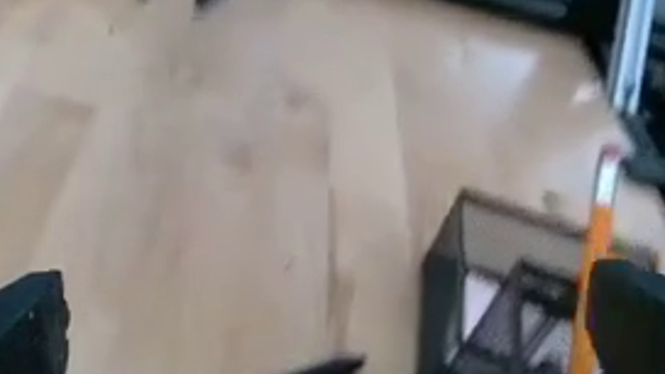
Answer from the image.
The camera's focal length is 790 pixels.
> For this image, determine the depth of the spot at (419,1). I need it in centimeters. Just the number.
69.9
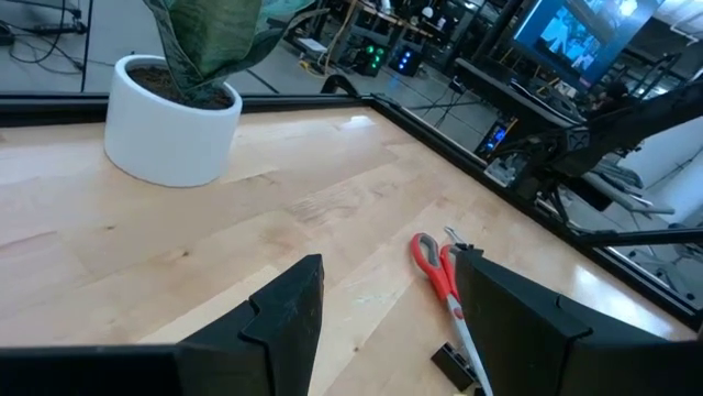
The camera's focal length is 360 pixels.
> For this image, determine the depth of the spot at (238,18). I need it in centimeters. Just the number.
22.9
